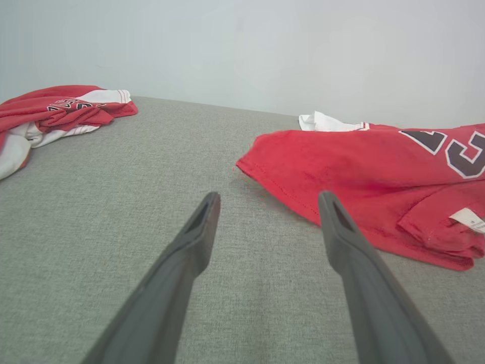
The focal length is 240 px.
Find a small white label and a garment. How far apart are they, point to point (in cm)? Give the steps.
Small white label: at (465, 215), depth ≈ 23.0 cm
Garment: at (404, 175), depth ≈ 23.9 cm
Difference across the image ≈ 6.9 cm
Depth difference = 23.9 - 23.0 = 0.9 cm
Total distance = sqrt(difference across the image^2 + depth difference^2) = sqrt(6.9^2 + 0.9^2) = 7.0 cm
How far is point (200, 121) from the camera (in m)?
0.368
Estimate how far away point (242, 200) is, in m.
0.238
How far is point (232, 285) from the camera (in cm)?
17.7
